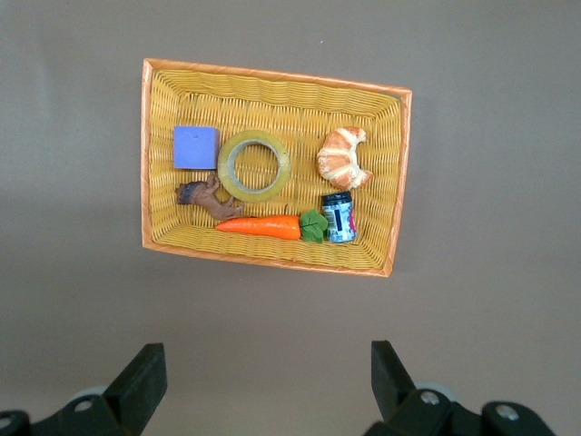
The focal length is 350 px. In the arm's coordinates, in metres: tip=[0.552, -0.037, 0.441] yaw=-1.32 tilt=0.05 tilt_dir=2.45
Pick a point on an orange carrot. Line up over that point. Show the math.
Orange carrot: at (277, 226)
Where the gripper would land: (293, 220)
Error right in the image ≈ -0.026 m
Error up in the image ≈ -0.011 m
Image right, in the arm's axes = (cos(yaw), sin(yaw)) = (cos(-1.32), sin(-1.32)) = (0.248, -0.969)
Image up, in the arm's axes = (-sin(yaw), cos(yaw)) = (0.969, 0.248)
Move = error right × image right + error up × image up = -0.026 × (0.248, -0.969) + (-0.011) × (0.969, 0.248) = (-0.017, 0.022) m
New position = tip + move = (0.552, -0.037) + (-0.017, 0.022) = (0.535, -0.015) m
Distance to move = √((-0.017)² + 0.022²) = 0.028 m
Already lined up (within 0.02 m)? 0.028 ≥ 0.02, so no
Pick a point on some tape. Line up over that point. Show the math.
Tape: at (242, 140)
Where the gripper would land: (293, 220)
Error right in the image ≈ -0.075 m
Error up in the image ≈ 0.125 m
Image right, in the arm's axes = (cos(yaw), sin(yaw)) = (cos(-1.32), sin(-1.32)) = (0.248, -0.969)
Image up, in the arm's axes = (-sin(yaw), cos(yaw)) = (0.969, 0.248)
Move = error right × image right + error up × image up = -0.075 × (0.248, -0.969) + 0.125 × (0.969, 0.248) = (0.103, 0.104) m
New position = tip + move = (0.552, -0.037) + (0.103, 0.104) = (0.655, 0.067) m
Distance to move = √(0.103² + 0.104²) = 0.146 m
Already lined up (within 0.02 m)? 0.146 ≥ 0.02, so no
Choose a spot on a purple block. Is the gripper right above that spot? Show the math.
Purple block: at (196, 144)
Where the gripper would land: (293, 220)
Error right in the image ≈ -0.141 m
Error up in the image ≈ 0.118 m
Image right, in the arm's axes = (cos(yaw), sin(yaw)) = (cos(-1.32), sin(-1.32)) = (0.248, -0.969)
Image up, in the arm's axes = (-sin(yaw), cos(yaw)) = (0.969, 0.248)
Move = error right × image right + error up × image up = -0.141 × (0.248, -0.969) + 0.118 × (0.969, 0.248) = (0.079, 0.166) m
New position = tip + move = (0.552, -0.037) + (0.079, 0.166) = (0.631, 0.129) m
Distance to move = √(0.079² + 0.166²) = 0.184 m
Lined up (within 0.02 m)? 0.184 ≥ 0.02, so no
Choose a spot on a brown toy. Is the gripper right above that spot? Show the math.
Brown toy: at (194, 193)
Where the gripper would land: (293, 220)
Error right in the image ≈ -0.158 m
Error up in the image ≈ 0.045 m
Image right, in the arm's axes = (cos(yaw), sin(yaw)) = (cos(-1.32), sin(-1.32)) = (0.248, -0.969)
Image up, in the arm's axes = (-sin(yaw), cos(yaw)) = (0.969, 0.248)
Move = error right × image right + error up × image up = -0.158 × (0.248, -0.969) + 0.045 × (0.969, 0.248) = (0.004, 0.164) m
New position = tip + move = (0.552, -0.037) + (0.004, 0.164) = (0.556, 0.127) m
Distance to move = √(0.004² + 0.164²) = 0.164 m
Lined up (within 0.02 m)? 0.164 ≥ 0.02, so no
